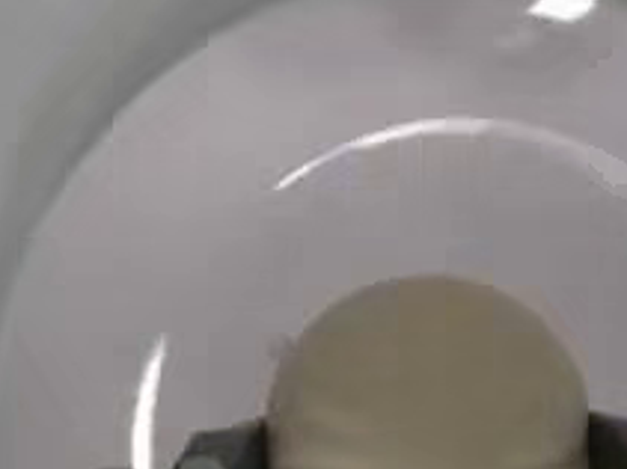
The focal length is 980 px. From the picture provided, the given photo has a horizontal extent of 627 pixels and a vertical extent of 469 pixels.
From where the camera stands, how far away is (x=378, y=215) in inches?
13.53

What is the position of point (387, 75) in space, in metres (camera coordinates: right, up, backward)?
(0.026, 0.054, -0.335)

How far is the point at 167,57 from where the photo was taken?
0.35 m

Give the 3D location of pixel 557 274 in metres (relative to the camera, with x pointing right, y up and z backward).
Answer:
(0.088, -0.014, -0.346)

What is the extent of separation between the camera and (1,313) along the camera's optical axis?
344 mm

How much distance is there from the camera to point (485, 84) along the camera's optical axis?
0.34 m

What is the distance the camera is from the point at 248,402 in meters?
0.34

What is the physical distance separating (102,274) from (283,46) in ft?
0.32

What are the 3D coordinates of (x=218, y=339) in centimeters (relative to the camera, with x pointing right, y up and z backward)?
(-3.2, -3.6, -34.1)

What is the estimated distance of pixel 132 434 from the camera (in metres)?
0.34

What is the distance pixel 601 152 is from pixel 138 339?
0.570ft

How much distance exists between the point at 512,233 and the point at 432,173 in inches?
1.41

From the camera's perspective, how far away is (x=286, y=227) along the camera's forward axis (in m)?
0.34

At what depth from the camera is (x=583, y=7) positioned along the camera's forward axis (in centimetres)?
32.8

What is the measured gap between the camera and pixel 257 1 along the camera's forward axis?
35.1 cm
